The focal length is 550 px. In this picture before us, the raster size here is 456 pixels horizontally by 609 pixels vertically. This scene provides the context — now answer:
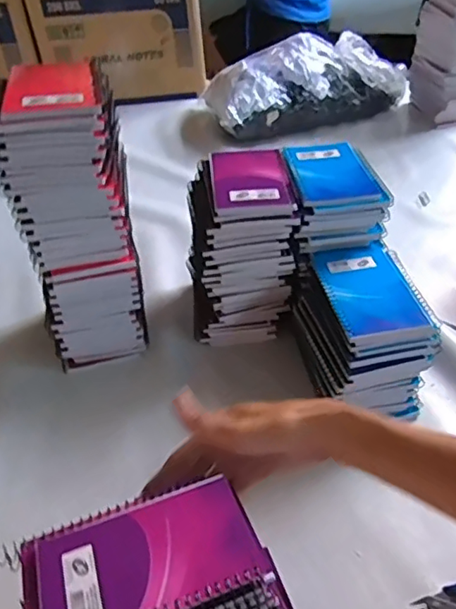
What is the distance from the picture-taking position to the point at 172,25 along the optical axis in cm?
119.1

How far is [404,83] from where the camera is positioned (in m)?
1.183

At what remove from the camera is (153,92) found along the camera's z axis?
1.264m

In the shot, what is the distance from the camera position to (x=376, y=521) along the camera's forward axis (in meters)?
0.465

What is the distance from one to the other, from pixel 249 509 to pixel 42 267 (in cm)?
30.1

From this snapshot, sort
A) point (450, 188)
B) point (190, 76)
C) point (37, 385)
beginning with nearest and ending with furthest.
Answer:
point (37, 385)
point (450, 188)
point (190, 76)

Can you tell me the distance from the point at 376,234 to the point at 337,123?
60.7 cm

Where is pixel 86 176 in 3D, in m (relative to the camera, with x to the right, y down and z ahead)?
(-0.127, -0.115, 0.510)

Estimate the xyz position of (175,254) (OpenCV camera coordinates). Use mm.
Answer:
(-73, -71, 790)

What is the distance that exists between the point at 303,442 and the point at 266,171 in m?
0.320

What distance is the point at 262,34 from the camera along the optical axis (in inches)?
87.10

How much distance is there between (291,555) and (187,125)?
99.1 centimetres

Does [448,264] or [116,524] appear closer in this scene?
[116,524]

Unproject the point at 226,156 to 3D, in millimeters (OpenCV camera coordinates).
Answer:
(-1, -170, 640)

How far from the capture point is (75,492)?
0.530m

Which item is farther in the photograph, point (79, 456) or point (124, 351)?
point (124, 351)

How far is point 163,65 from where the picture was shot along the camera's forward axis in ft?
4.054

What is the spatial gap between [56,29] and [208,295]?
87.3cm

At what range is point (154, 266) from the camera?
764mm

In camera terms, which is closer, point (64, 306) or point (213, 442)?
point (213, 442)

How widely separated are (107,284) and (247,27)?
196.5 cm

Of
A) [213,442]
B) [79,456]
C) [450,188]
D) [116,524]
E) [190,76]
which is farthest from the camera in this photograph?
[190,76]

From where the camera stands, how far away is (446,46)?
1026 mm
